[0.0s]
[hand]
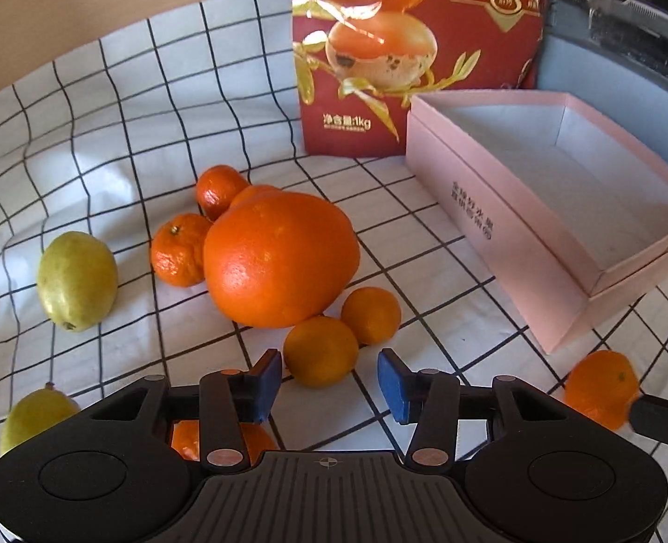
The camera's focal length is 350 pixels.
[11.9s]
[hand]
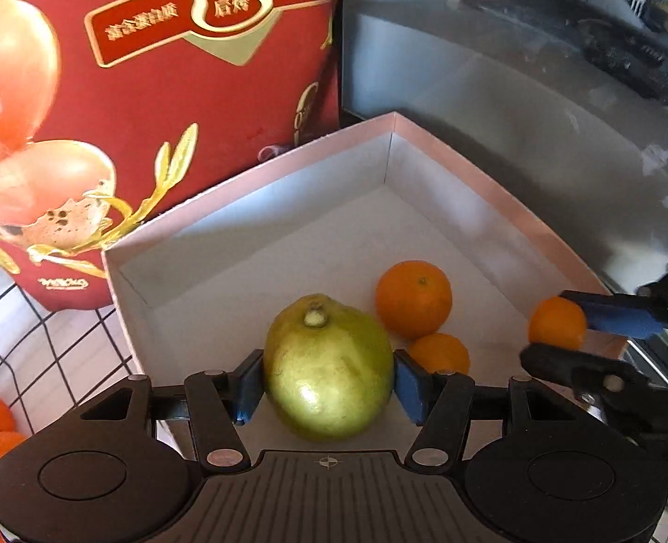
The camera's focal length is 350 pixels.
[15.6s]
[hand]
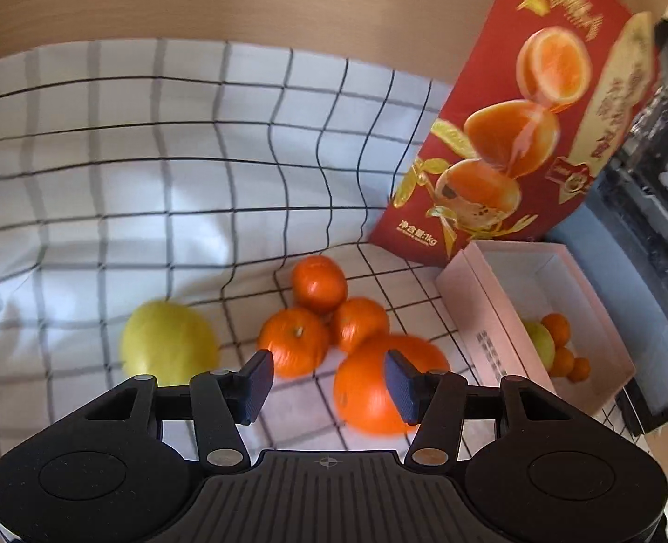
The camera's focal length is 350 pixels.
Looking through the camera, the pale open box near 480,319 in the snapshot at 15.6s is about 29cm away.
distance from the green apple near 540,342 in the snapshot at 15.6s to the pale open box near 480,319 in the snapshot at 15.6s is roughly 6cm
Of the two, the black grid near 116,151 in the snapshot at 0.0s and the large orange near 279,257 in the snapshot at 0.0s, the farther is the black grid.
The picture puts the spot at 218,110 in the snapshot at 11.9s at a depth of 14cm.
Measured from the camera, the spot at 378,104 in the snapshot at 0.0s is 26cm away.
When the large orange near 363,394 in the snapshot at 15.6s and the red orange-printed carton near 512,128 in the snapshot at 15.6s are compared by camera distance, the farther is the red orange-printed carton.
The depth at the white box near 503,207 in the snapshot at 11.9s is 18cm.
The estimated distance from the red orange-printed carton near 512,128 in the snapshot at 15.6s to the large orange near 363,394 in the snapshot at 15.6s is 23cm.
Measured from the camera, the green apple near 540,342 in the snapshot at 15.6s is 25cm away.
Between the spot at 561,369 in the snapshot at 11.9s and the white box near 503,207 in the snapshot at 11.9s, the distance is 10cm.
